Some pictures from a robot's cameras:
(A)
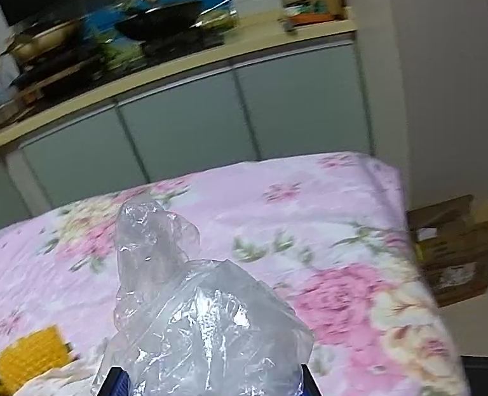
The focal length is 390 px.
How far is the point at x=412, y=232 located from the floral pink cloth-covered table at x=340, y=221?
The vector from the point at x=412, y=232 to the floral pink cloth-covered table at x=340, y=221 has a length of 79.8 cm.
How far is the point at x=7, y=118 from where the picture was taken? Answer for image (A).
From where the picture was taken, the point at x=7, y=118 is about 130.2 cm away.
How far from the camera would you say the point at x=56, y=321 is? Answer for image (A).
The z-distance from the camera to the point at x=56, y=321 is 34.7 cm.
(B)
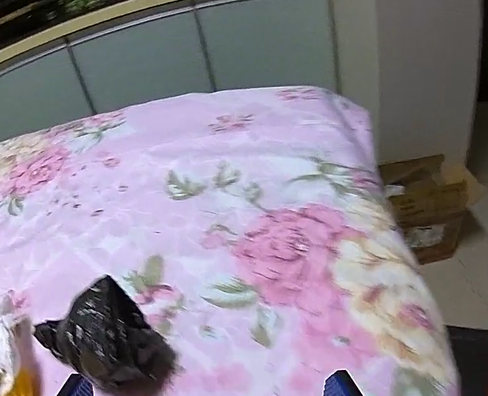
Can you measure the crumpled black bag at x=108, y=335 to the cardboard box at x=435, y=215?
distance from the crumpled black bag at x=108, y=335 to the cardboard box at x=435, y=215 is roughly 98.2 cm
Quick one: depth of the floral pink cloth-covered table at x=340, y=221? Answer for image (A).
From where the picture was taken, the floral pink cloth-covered table at x=340, y=221 is about 37.1 cm away.
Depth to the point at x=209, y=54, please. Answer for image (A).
The image puts the point at x=209, y=54 at a depth of 108.5 cm.
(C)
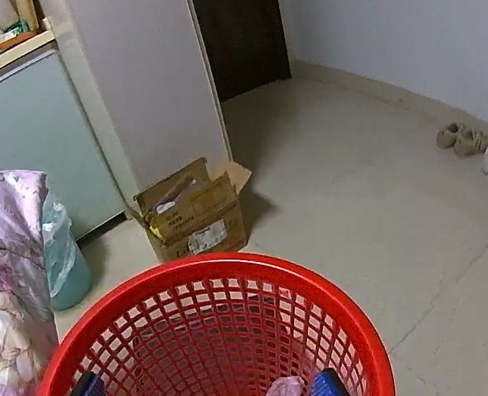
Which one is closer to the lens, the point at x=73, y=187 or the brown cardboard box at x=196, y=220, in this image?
The nearer to the camera, of the point at x=73, y=187 and the brown cardboard box at x=196, y=220, is the brown cardboard box at x=196, y=220.
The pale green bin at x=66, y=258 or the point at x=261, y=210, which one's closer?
Looking at the point at x=261, y=210 and the pale green bin at x=66, y=258, what sits nearer the lens is the pale green bin at x=66, y=258.
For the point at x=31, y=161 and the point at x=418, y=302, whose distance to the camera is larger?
Of the point at x=31, y=161 and the point at x=418, y=302, the one with the larger depth is the point at x=31, y=161.
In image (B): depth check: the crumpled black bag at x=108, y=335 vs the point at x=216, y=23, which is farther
Between the crumpled black bag at x=108, y=335 and the point at x=216, y=23, the one lying at greater depth is the point at x=216, y=23.
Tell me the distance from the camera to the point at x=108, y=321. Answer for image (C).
Looking through the camera, the point at x=108, y=321 is about 24.1 cm away.
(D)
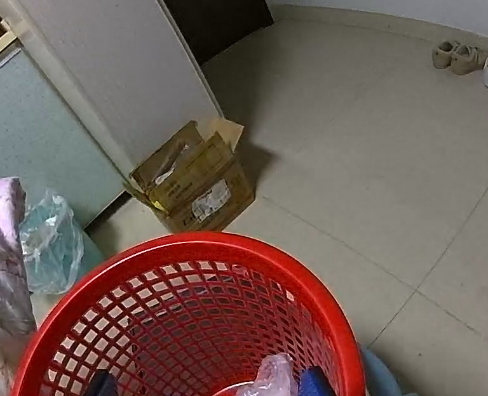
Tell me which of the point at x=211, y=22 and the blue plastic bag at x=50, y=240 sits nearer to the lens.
Between the point at x=211, y=22 and the blue plastic bag at x=50, y=240, the lens is nearest to the blue plastic bag at x=50, y=240.
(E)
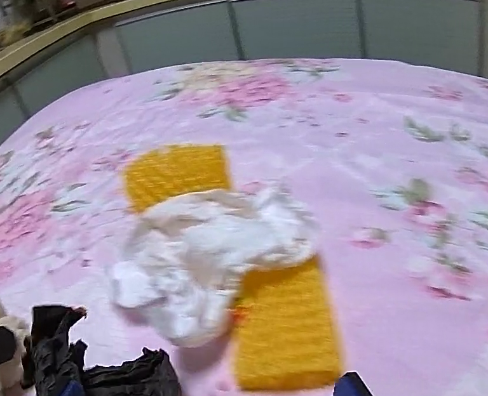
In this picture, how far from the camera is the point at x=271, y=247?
The point at x=271, y=247 has a depth from the camera of 17.9 cm.
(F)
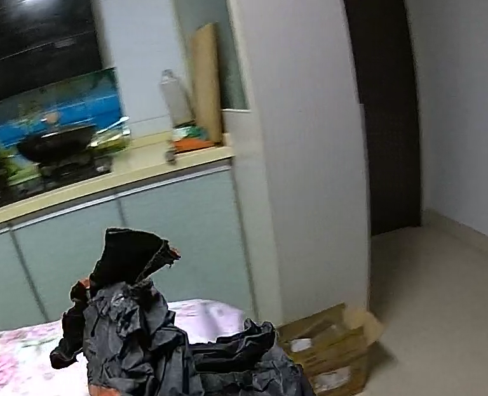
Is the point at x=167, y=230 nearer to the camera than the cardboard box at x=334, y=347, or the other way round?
The nearer to the camera, of the cardboard box at x=334, y=347 and the point at x=167, y=230, is the cardboard box at x=334, y=347.
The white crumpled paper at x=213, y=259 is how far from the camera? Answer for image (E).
The distance from the camera to the white crumpled paper at x=213, y=259 is 17.9 cm.
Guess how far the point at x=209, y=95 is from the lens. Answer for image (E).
Measured from the camera, the point at x=209, y=95 is 42.6 cm away.
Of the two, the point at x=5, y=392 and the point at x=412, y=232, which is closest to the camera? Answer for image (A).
Of the point at x=5, y=392 and the point at x=412, y=232, the lower depth value goes to the point at x=5, y=392.
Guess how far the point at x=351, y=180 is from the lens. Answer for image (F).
The camera is separated from the point at x=351, y=180 by 110.5 cm.
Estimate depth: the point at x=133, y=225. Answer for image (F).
The point at x=133, y=225 lies at roughly 120.8 cm from the camera.
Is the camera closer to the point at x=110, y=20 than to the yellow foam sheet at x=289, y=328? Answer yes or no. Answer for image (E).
no
